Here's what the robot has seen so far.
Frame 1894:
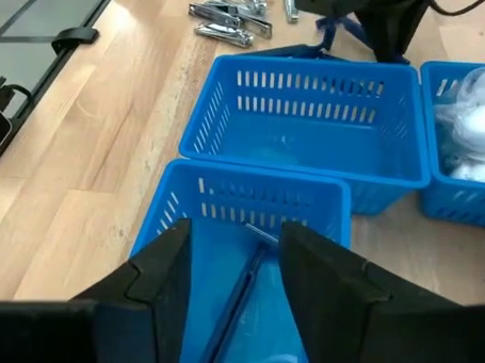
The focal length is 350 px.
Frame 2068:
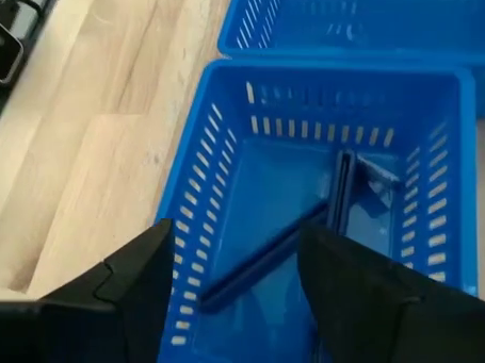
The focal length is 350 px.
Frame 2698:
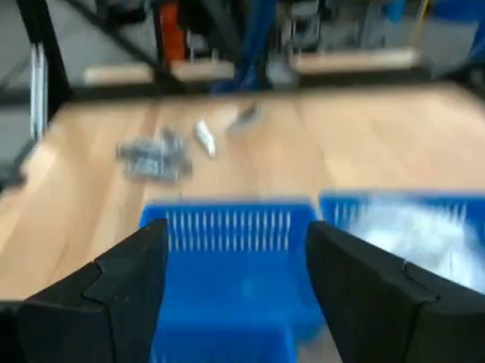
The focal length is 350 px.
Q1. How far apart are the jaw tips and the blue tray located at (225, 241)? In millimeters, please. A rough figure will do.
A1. 229 millimetres in a straight line.

